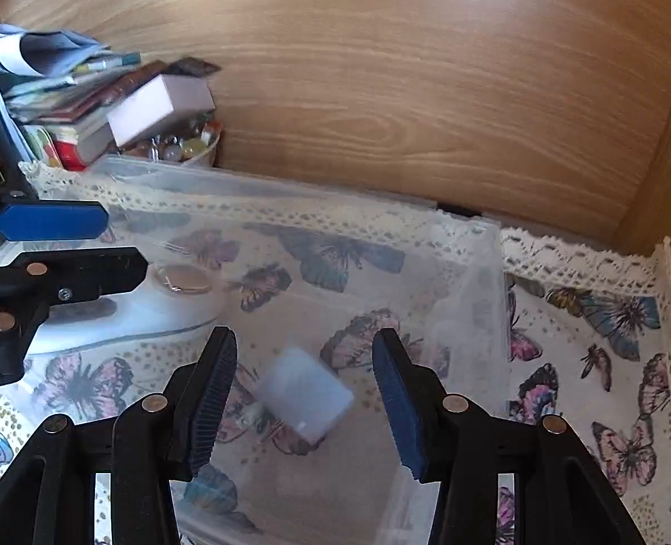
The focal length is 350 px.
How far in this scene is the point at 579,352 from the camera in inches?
7.38

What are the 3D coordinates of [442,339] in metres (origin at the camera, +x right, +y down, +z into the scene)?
(0.065, 0.041, 0.200)

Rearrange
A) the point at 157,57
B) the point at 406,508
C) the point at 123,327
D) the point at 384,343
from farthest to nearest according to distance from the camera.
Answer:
1. the point at 157,57
2. the point at 123,327
3. the point at 406,508
4. the point at 384,343

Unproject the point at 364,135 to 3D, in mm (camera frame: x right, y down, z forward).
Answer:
(27, -121, 290)

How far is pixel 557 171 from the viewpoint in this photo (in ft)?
0.863

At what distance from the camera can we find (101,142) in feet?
0.811

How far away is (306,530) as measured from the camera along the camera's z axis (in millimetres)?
126

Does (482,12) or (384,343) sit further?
(482,12)

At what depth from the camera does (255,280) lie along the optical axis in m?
0.224

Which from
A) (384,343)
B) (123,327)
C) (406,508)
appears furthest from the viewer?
(123,327)

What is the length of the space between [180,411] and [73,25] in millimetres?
428

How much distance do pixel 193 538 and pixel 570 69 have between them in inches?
15.31

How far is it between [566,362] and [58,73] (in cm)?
46.4

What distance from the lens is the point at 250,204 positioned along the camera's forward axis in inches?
10.15

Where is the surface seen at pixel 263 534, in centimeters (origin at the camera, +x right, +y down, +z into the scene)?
(-2.9, 11.9, 12.2)

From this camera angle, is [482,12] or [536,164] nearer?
[482,12]

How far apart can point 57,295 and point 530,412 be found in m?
0.231

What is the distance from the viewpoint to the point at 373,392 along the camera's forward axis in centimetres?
17.7

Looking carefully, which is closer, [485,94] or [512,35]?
[512,35]

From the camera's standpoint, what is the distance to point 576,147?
9.50 inches

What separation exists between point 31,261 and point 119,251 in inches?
1.43

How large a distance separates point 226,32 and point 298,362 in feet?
0.892

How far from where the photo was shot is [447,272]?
0.236 m
